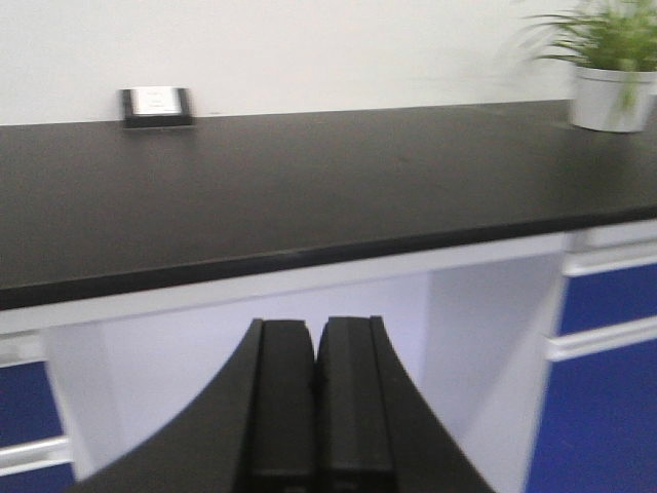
What's the camera's distance to pixel x=291, y=176?
[A] 151.7 centimeters [B] 287.4 centimeters [C] 80.1 centimeters [D] 42.3 centimeters
C

What's the camera's distance to pixel x=407, y=135?
[A] 74.2 centimeters [B] 154.8 centimeters [C] 107.2 centimeters [D] 51.4 centimeters
C

What's the camera's distance to pixel x=396, y=334?
[A] 200.5 centimeters [B] 112.3 centimeters
B

